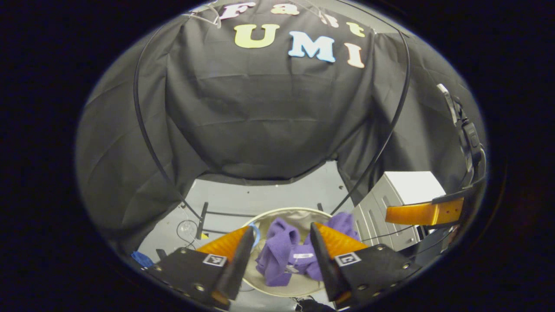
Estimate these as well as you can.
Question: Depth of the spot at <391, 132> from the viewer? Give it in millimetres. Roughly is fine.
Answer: Approximately 359 millimetres.

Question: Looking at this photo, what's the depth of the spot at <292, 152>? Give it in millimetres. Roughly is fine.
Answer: Its depth is about 1055 millimetres.

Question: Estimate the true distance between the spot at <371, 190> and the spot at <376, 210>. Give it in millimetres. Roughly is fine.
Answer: About 120 millimetres.

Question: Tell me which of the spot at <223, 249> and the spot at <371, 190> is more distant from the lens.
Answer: The more distant is the spot at <371, 190>.

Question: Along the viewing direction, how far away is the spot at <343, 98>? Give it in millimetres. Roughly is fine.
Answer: Roughly 888 millimetres from the viewpoint.

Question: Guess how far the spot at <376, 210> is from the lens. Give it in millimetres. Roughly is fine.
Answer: I'd estimate 458 millimetres.

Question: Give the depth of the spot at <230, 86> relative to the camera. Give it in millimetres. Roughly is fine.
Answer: Estimated at 745 millimetres.

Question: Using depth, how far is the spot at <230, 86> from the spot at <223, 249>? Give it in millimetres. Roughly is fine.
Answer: It comes to 942 millimetres.

